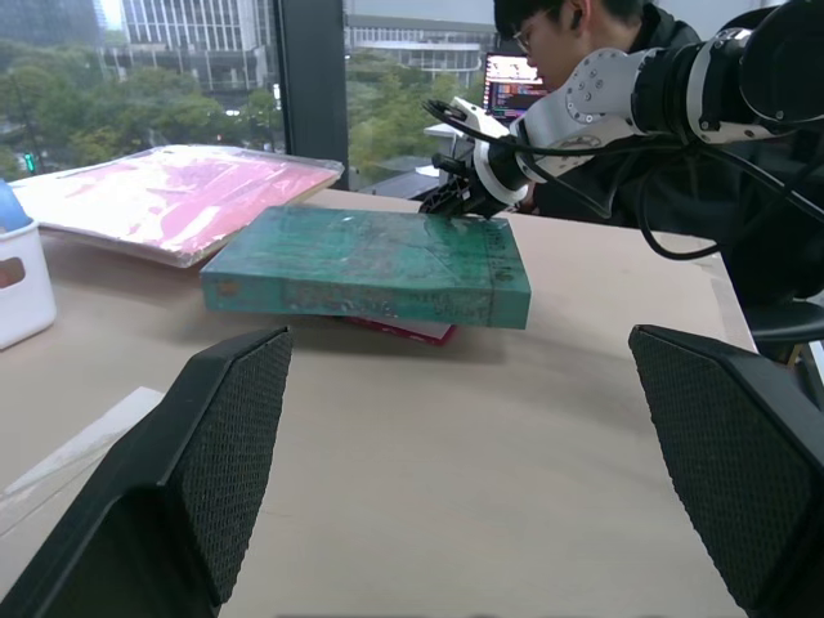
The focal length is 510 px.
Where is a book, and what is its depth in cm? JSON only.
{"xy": [372, 263], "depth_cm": 39.7}
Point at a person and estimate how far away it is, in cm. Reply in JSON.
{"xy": [578, 32], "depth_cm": 74.1}
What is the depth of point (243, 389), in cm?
7.7
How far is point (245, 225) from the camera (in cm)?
50.3
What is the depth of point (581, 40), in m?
0.752
